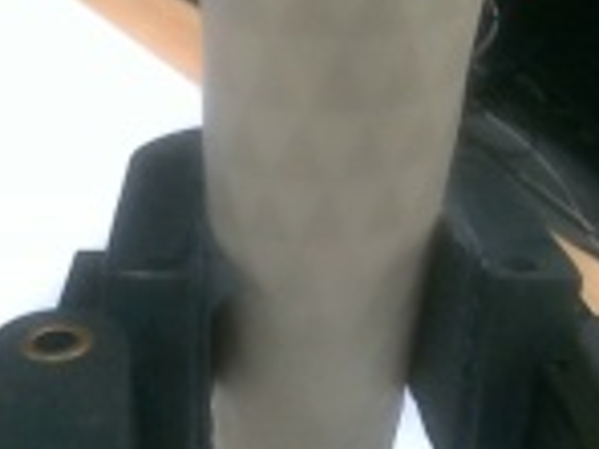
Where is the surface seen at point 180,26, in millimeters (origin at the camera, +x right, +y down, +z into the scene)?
(-74, -122, 532)

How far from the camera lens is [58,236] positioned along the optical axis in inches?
13.20

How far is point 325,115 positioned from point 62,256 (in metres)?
0.269

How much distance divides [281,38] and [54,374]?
3.2 cm

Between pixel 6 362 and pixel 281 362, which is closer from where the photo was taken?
pixel 6 362

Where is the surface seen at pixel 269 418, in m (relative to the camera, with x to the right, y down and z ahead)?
(-0.003, 0.021, 0.096)

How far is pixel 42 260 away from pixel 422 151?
266 mm

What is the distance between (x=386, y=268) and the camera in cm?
8.6

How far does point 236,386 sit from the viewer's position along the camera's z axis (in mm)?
95

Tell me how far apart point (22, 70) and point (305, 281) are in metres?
0.369

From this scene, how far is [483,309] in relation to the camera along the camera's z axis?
0.079 metres

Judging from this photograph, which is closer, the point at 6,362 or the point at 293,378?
the point at 6,362

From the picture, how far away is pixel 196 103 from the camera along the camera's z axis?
0.440 m

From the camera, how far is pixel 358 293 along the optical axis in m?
0.086

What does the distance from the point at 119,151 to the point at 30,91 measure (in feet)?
0.195

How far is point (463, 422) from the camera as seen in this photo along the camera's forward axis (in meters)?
0.084

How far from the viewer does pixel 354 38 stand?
71mm

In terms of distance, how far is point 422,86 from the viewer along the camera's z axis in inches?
2.98

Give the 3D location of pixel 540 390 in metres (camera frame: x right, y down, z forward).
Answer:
(0.021, 0.015, 0.081)
